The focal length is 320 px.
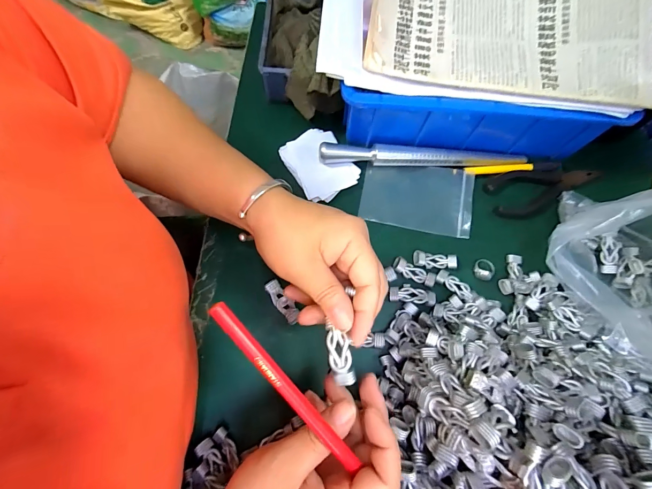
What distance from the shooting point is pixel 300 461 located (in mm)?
187

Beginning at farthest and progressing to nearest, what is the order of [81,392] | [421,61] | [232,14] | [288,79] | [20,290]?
[232,14]
[288,79]
[421,61]
[81,392]
[20,290]

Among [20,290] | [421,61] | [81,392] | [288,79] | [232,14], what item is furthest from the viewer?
[232,14]

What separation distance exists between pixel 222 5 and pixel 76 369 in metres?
1.37

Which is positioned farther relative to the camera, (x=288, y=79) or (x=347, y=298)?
(x=288, y=79)

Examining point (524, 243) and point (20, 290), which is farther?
point (524, 243)

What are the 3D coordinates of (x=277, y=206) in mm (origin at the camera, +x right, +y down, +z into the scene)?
(-34, -26, 225)

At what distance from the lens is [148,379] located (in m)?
0.20

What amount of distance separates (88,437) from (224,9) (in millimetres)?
1399

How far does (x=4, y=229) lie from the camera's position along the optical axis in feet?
0.44

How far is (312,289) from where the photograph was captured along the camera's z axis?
0.22 meters

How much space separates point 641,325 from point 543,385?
0.480ft

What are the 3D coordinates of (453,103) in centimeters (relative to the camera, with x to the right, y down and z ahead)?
(11.9, -13.2, 30.3)

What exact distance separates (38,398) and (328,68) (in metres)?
0.30

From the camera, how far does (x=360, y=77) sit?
0.992 ft

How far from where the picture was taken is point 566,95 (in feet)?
0.97

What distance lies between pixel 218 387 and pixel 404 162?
0.29m

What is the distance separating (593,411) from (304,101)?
0.37 meters

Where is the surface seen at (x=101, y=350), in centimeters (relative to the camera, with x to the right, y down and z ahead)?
(-12.1, 5.7, 17.5)

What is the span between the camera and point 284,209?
0.728 ft

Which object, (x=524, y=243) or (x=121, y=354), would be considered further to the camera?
(x=524, y=243)

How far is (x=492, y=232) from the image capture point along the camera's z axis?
353 millimetres

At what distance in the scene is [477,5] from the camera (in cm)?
32.3
